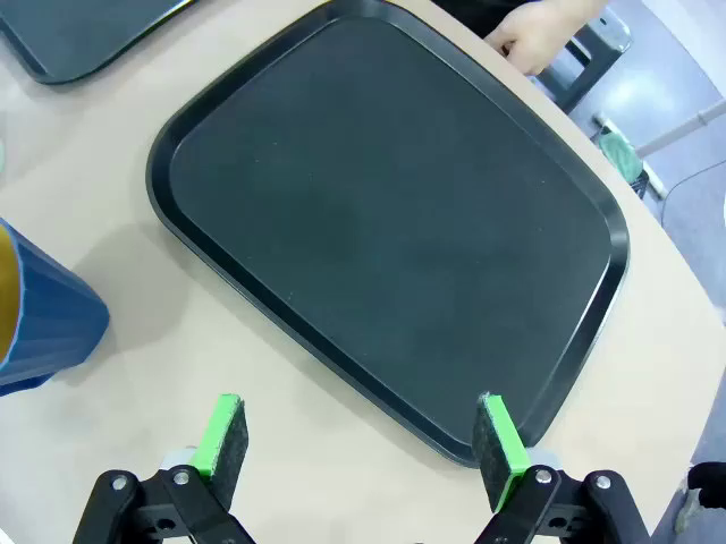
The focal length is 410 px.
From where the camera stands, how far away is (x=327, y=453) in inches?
9.83

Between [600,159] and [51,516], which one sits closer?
[51,516]

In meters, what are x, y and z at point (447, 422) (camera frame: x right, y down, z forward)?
(0.057, 0.096, 0.266)

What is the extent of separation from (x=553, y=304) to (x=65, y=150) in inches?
15.57

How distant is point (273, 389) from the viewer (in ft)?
0.817

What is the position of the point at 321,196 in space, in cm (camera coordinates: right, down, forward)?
(-2.9, -5.8, 27.2)

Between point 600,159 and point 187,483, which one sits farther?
point 600,159

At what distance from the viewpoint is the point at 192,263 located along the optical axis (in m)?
0.250

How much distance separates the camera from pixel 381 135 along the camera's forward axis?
11.36 inches

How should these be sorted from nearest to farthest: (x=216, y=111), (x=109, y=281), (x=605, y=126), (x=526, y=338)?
(x=109, y=281)
(x=216, y=111)
(x=526, y=338)
(x=605, y=126)

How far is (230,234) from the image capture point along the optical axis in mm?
255

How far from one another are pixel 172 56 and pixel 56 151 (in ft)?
0.388

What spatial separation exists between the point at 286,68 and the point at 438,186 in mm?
148

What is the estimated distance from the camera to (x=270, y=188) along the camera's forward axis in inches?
10.42

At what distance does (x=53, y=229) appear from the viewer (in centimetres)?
22.9

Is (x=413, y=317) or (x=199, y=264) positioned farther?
(x=413, y=317)

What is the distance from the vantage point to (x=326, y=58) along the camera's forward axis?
29.0cm

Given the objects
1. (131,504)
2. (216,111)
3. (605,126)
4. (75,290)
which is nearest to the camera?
(131,504)

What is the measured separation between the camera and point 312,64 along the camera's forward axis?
28.6 cm

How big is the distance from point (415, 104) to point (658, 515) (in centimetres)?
47.8

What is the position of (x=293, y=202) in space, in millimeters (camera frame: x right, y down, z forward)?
(-47, -53, 267)

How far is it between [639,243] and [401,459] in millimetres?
303

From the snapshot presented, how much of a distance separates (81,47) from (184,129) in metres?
0.149
